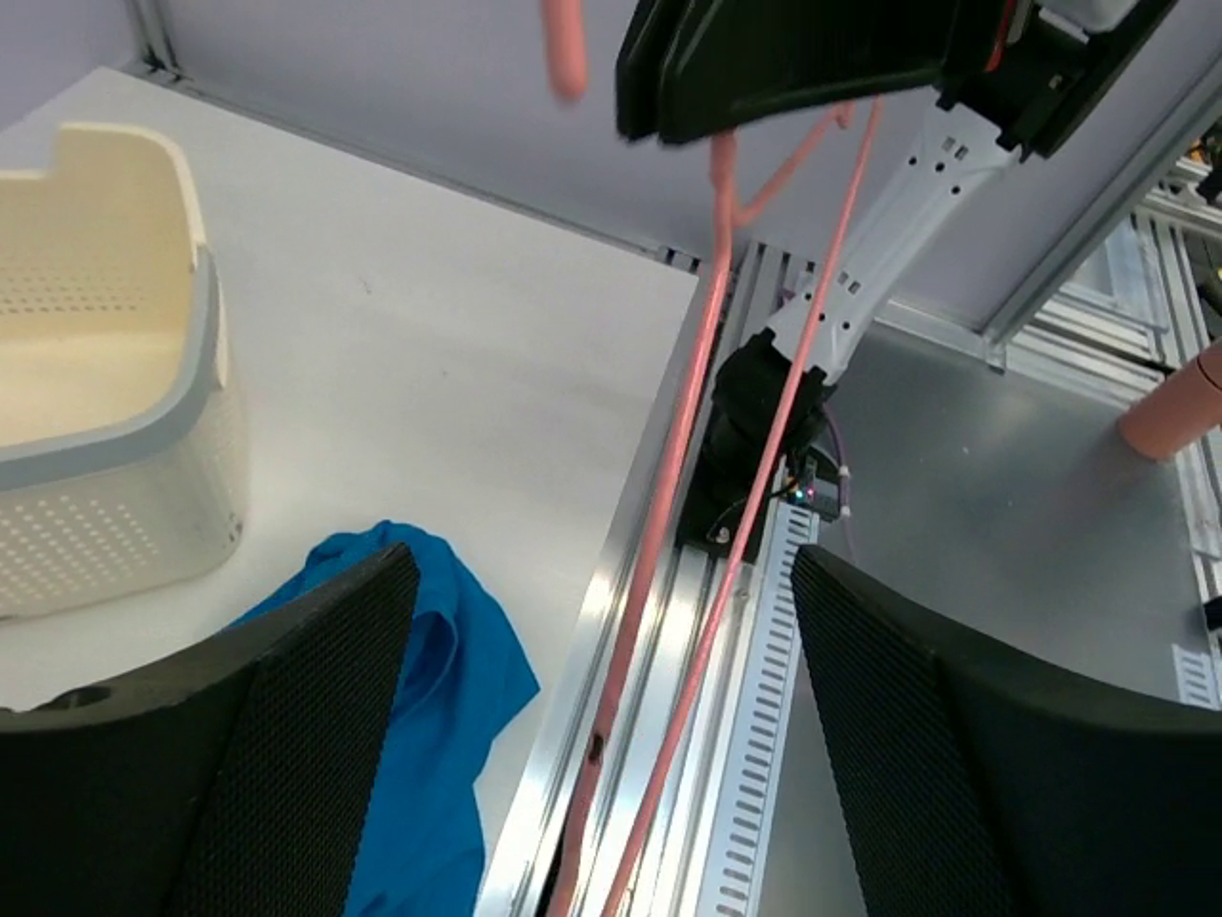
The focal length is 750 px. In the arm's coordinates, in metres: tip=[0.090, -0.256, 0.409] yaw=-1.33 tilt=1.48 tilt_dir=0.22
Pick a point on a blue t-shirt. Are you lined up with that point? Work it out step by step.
Blue t-shirt: at (464, 679)
Where the gripper would land, going straight down: (490, 849)
Offset right in the image ≈ -0.028 m
Offset up in the image ≈ 0.088 m
Image right, in the arm's axes = (cos(yaw), sin(yaw)) = (cos(-1.33), sin(-1.33)) = (0.238, -0.971)
Image up, in the arm's axes = (-sin(yaw), cos(yaw)) = (0.971, 0.238)
Move = offset right * image right + offset up * image up = -0.028 * (0.238, -0.971) + 0.088 * (0.971, 0.238) = (0.079, 0.048) m
New position = tip + move = (0.090, -0.256) + (0.079, 0.048) = (0.169, -0.208) m
Length of the move = sqrt(0.079^2 + 0.048^2) = 0.092 m
Lined up (within 0.02 m)? 0.092 >= 0.02, so no
